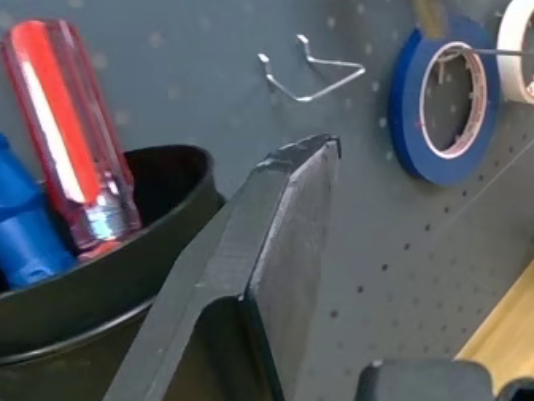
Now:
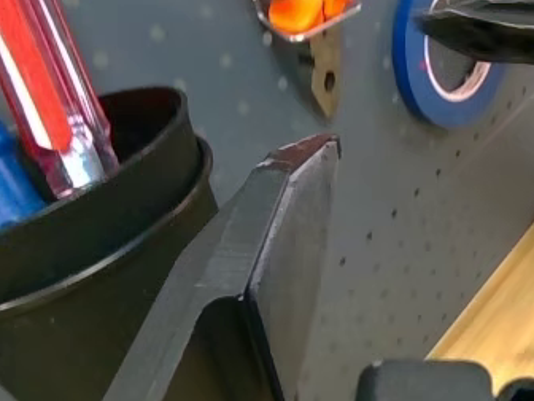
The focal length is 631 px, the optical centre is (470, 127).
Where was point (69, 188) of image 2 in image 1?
[92, 240]
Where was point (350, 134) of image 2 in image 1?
[347, 186]
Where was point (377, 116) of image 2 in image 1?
[372, 173]
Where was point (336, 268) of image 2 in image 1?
[328, 320]
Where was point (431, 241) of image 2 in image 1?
[420, 295]
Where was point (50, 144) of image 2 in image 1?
[77, 197]
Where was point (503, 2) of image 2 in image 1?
moved
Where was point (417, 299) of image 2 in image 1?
[404, 353]
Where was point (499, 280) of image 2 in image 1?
[485, 335]
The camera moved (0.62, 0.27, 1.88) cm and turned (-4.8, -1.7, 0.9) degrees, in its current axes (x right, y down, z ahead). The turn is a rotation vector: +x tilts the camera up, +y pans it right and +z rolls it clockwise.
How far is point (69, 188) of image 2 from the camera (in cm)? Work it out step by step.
In image 1: (92, 240)
Lens distortion: small
Corrected for the turn = (92, 240) rotated by (4.8, 1.7, -0.9) degrees = (123, 190)
Shift in x = 123 - 69 = 54 px
Pixels from centre = 123 - 470 = -347 px
Depth = (focal length × move right - pixels from centre × move ahead) / shift = (631 × 0.62 - (-347) × 1.88) / 54 = (391.22 - (-652.36)) / 54 = 1043.58 / 54 = 19.3 cm
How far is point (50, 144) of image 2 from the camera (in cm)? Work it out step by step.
In image 1: (77, 197)
Lens distortion: small
Corrected for the turn = (77, 197) rotated by (4.8, 1.7, -0.9) degrees = (105, 149)
Shift in x = 105 - 50 = 55 px
Pixels from centre = 105 - 470 = -365 px
Depth = (focal length × move right - pixels from centre × move ahead) / shift = (631 × 0.62 - (-365) × 1.88) / 55 = (391.22 - (-686.2)) / 55 = 1077.42 / 55 = 19.6 cm
